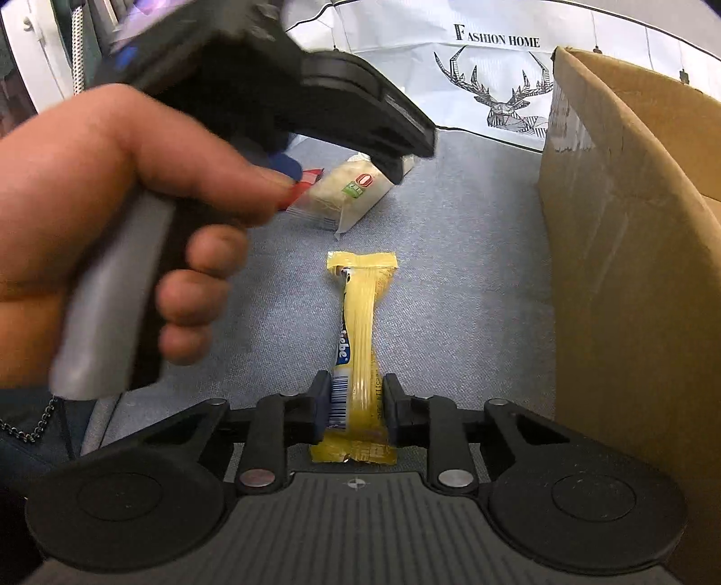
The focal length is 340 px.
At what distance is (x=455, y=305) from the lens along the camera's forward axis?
0.622 feet

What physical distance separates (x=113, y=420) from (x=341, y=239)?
0.694ft

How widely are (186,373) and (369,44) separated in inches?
18.76

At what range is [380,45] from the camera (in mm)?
377

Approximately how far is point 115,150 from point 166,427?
0.076 m

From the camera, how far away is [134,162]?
7.5cm

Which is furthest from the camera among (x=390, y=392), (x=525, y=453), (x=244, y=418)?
(x=390, y=392)

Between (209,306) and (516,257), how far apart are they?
0.611 feet

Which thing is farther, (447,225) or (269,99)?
(447,225)

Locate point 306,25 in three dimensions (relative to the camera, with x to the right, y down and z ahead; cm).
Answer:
(-8.1, -42.0, 36.7)

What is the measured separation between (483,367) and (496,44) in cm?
46.2

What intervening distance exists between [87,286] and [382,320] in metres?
0.152

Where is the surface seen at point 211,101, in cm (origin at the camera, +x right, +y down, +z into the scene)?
(-5.5, -7.6, 9.8)

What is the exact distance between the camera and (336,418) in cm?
12.3

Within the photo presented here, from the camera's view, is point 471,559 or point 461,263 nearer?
point 471,559

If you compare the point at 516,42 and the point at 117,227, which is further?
the point at 516,42

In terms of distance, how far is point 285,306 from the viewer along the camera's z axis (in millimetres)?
210

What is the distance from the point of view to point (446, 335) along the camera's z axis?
0.576ft

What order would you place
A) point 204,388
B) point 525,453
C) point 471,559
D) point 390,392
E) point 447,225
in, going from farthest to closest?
point 447,225, point 204,388, point 390,392, point 525,453, point 471,559

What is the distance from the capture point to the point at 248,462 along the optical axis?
0.205 ft

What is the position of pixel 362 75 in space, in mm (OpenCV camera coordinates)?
(1, -90, 109)

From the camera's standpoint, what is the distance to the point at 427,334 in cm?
17.9

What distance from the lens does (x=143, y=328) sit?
3.65 inches
